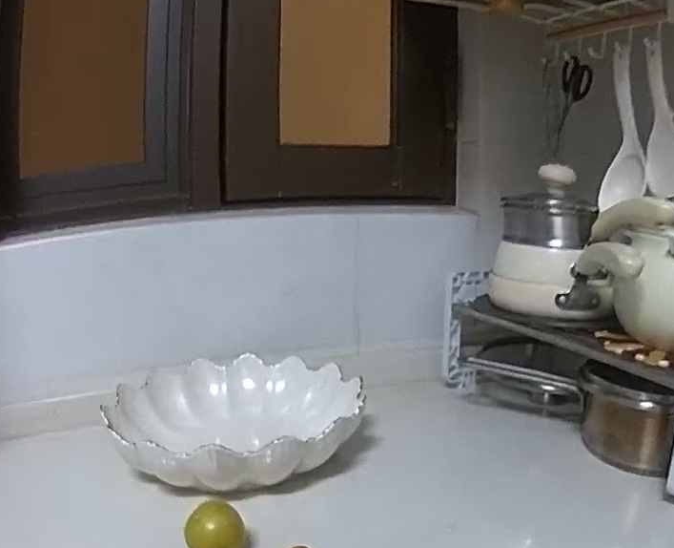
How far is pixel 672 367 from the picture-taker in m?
0.489

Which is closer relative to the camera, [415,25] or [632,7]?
[632,7]

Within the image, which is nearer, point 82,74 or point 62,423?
point 62,423

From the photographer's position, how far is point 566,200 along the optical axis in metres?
0.656

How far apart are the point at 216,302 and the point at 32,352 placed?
24.9cm

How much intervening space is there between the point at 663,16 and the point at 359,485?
60.6 cm

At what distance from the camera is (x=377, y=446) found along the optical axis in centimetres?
61.8

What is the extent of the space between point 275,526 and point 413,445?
212 mm

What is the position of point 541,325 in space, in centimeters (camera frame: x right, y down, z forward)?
(23.1, 5.2, 64.2)

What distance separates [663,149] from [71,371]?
29.54 inches

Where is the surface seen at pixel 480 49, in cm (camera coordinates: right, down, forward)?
(20.0, -34.4, 81.5)

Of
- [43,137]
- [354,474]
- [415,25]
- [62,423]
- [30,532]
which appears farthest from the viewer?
[415,25]

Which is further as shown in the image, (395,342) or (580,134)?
(395,342)

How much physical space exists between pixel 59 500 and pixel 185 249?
341mm

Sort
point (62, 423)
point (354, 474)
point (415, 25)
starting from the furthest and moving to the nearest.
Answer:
point (415, 25), point (62, 423), point (354, 474)

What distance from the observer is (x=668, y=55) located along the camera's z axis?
2.104 feet

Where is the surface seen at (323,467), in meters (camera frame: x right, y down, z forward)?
(-0.014, 0.192, 0.566)

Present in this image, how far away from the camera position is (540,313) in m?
0.651

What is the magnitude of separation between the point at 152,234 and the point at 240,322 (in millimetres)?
164

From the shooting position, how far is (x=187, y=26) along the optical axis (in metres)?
0.769

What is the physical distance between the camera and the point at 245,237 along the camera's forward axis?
0.748 m

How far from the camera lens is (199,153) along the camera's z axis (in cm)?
78.0

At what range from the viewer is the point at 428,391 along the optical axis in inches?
30.91
